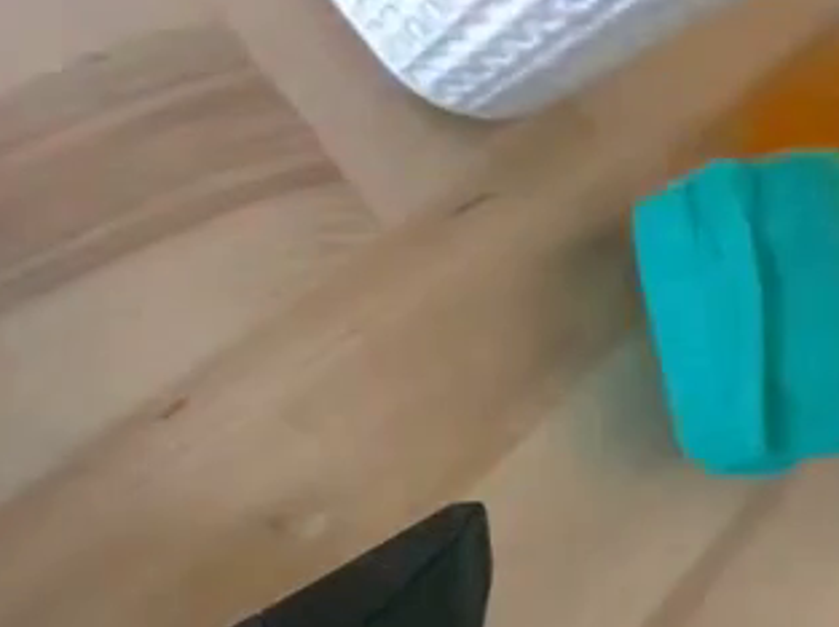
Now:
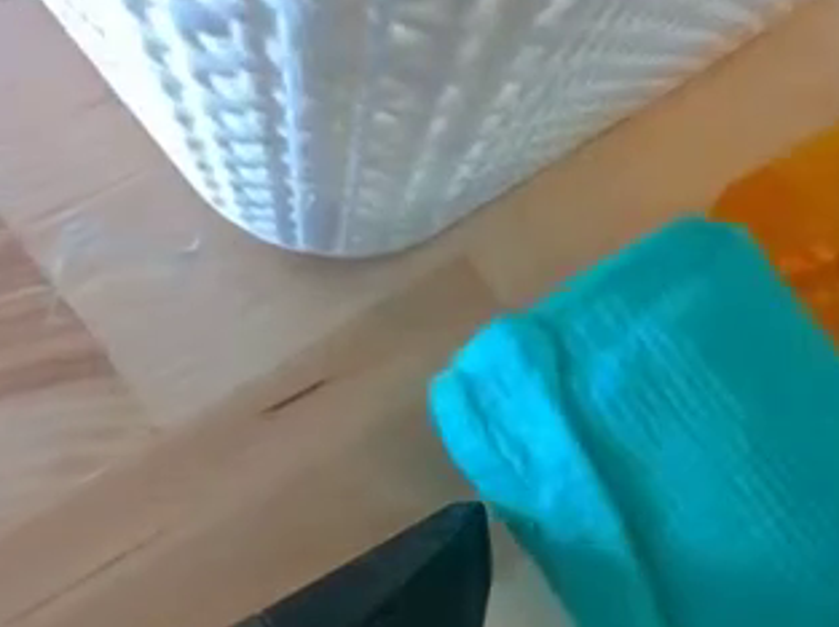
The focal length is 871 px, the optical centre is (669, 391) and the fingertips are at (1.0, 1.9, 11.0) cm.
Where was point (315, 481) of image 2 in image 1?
[490, 268]
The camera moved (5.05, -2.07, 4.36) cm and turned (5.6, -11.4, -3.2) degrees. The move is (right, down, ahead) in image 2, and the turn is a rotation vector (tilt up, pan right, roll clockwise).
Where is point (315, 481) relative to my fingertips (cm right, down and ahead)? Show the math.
In image 1: (490, 268)
Lens distortion: small
Corrected for the turn = (490, 268) rotated by (-5.6, 11.4, 3.2) degrees = (671, 351)
Disparity in x = 671 - 315 = 356 px
Pixels from centre = 671 - 669 = 2 px
Depth = (focal length · move right - pixels from centre · move ahead) / disparity = (871 · 5.05 - 2 · 4.36) / 356 = (4398.55 - 8.72) / 356 = 4389.83 / 356 = 12.3 cm
Right of the camera = (x - centre x) · depth / focal length = (315 - 669) · 12.3 / 871 = -5.0 cm
Down from the camera = (y - centre y) · depth / focal length = (481 - 391) · 12.3 / 871 = 1.3 cm
Offset = (right, down, depth) - fingertips = (-5.0, 1.3, 12.3) - (1.0, 1.9, 11.0) = (-6.0, -0.6, 1.3) cm
Is that point where the fingertips would close? no
